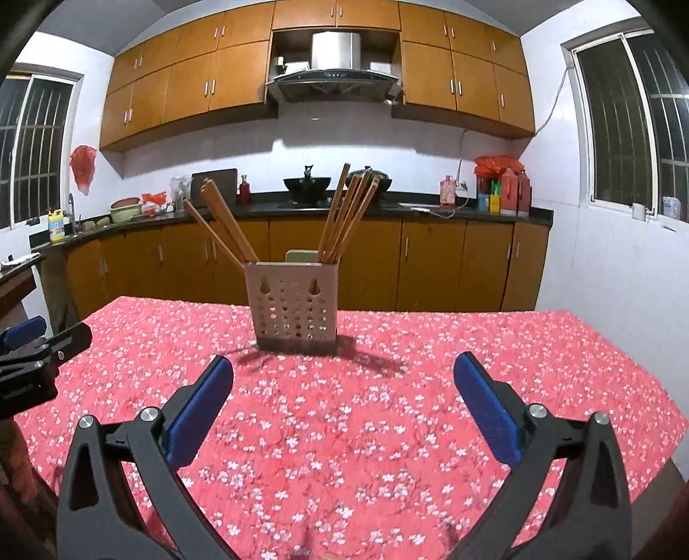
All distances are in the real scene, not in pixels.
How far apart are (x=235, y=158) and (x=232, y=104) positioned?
1.709 feet

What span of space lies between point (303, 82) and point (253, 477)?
1870mm

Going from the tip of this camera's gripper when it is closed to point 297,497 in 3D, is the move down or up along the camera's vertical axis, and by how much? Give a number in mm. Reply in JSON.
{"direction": "down", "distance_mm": 156}

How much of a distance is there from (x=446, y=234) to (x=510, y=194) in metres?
0.720

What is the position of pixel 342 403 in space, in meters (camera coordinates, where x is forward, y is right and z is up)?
(0.298, -0.002, -0.150)

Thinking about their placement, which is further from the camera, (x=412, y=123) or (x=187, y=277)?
(x=412, y=123)

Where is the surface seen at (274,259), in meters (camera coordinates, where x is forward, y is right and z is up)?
(1.533, -0.410, 0.120)

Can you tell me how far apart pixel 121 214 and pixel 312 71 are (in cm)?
187.3

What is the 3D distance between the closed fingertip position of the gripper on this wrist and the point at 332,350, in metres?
0.283

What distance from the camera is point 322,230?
4.905 ft

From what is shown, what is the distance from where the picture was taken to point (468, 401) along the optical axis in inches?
3.64

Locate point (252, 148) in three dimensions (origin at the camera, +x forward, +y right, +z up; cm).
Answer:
(184.2, -72.7, 104.4)

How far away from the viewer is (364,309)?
1661 millimetres

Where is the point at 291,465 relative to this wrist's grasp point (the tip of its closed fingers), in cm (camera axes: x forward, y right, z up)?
(8.0, -5.2, -14.4)

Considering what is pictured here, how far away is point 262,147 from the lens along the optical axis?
184.6cm

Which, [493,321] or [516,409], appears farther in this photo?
[493,321]

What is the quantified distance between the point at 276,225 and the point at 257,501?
1435 millimetres

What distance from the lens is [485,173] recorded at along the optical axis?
180.7cm

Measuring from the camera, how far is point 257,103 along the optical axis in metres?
1.415

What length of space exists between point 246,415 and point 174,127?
2253mm

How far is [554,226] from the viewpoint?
57.47 inches

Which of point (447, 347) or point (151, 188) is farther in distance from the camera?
point (151, 188)

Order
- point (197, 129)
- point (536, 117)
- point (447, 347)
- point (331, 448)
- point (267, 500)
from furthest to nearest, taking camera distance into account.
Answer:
point (197, 129) > point (536, 117) > point (447, 347) > point (331, 448) > point (267, 500)

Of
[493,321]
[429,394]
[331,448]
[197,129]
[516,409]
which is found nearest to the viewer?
[516,409]

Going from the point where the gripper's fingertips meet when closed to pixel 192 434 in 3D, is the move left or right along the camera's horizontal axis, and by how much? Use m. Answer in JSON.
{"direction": "left", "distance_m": 0.051}

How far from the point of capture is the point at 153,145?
175.5 cm

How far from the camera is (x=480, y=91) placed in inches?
54.54
